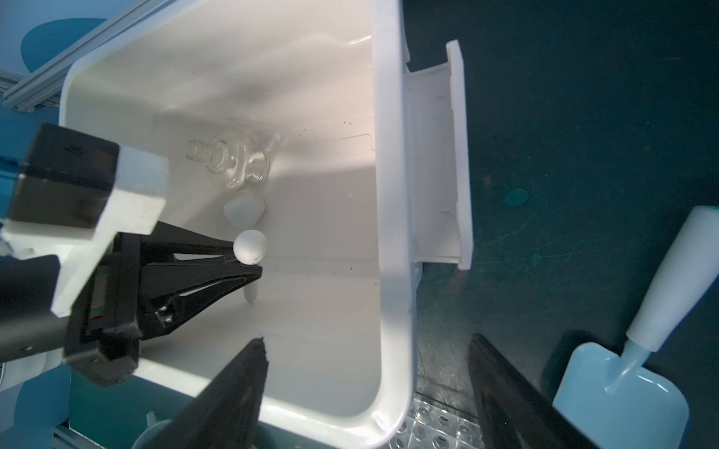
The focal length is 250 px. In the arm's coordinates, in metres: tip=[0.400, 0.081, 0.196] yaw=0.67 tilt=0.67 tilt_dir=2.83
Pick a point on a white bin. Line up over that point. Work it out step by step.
White bin: at (393, 194)
Going straight down, the gripper lands at: (430, 271)
Error right in the image ≈ 0.011 m (as if seen from straight overhead; perspective puts the point's pixel left of the landing spot)
Error up in the image ≈ 0.055 m
Image right, in the arm's axes = (cos(yaw), sin(yaw)) = (cos(0.67), sin(0.67)) = (0.784, 0.621)
Image up, in the arm's axes = (-sin(yaw), cos(yaw)) = (-0.621, 0.784)
Move = error right × image right + error up × image up = 0.011 × (0.784, 0.621) + 0.055 × (-0.621, 0.784) = (-0.026, 0.050) m
Target = tip + move = (0.400, 0.081) + (-0.026, 0.050) = (0.374, 0.131) m
Distance to move = √((-0.026)² + 0.050²) = 0.056 m
Lined up to begin with (within 0.02 m)? 0.056 ≥ 0.02, so no
